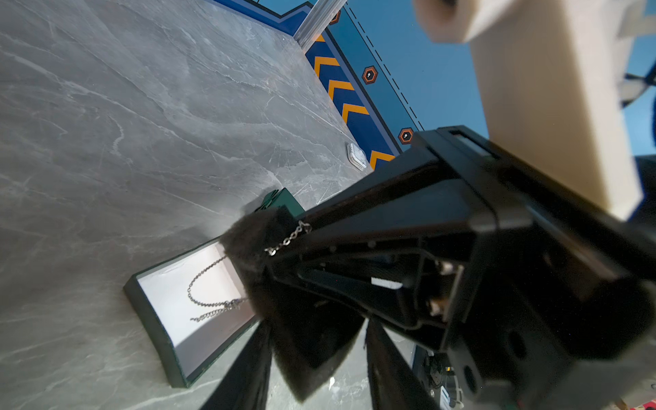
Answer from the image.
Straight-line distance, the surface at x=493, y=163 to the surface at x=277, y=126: 38 centimeters.
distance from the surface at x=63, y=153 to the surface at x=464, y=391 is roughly 30 centimeters
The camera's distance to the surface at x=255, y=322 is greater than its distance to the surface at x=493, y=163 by 13 centimeters.
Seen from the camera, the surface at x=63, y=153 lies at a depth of 19 centimeters.
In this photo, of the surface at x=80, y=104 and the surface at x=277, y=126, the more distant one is the surface at x=277, y=126.
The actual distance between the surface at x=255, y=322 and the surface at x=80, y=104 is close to 25 centimeters.
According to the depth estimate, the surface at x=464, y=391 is 8 centimeters from the camera.
